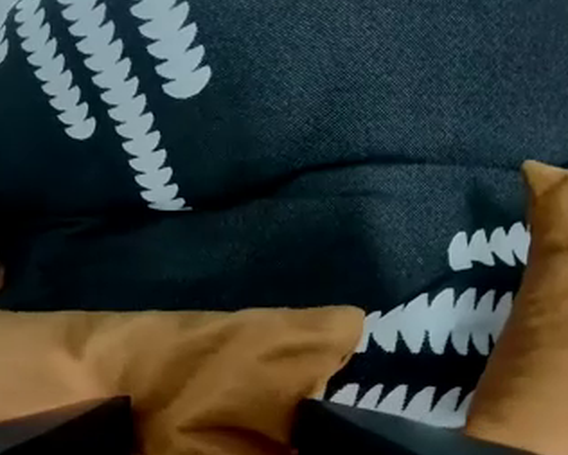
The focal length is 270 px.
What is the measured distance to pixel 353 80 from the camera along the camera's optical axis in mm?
204

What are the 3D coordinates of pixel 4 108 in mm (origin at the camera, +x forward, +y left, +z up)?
(206, 311, 157)

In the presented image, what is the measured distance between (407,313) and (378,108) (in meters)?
0.153

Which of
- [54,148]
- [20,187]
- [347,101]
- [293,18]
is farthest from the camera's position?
[20,187]

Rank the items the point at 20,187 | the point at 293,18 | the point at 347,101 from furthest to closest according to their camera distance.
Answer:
the point at 20,187 → the point at 347,101 → the point at 293,18

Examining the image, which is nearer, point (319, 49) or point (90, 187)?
point (319, 49)

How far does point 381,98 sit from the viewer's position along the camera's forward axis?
8.26 inches

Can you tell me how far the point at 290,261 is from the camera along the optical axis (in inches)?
8.72

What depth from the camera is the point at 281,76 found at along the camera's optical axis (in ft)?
0.668

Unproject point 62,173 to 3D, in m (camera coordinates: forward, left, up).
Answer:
(0.259, 0.259, 0.075)

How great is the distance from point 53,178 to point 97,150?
9.4 centimetres

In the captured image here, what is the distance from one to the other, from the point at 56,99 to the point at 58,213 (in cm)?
16.5

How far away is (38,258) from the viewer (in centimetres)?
29.6

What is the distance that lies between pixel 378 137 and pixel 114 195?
27.5 centimetres

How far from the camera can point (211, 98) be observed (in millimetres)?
214

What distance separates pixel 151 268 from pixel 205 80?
183 millimetres

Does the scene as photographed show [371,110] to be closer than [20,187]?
Yes

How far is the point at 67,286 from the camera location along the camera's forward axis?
0.265m

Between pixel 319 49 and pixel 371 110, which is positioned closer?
pixel 319 49

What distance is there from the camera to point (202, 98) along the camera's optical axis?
21.4cm

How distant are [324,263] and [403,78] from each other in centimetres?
15.5

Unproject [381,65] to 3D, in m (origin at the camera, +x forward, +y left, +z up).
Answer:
(0.196, -0.076, 0.121)

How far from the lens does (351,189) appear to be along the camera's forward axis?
24.3 cm
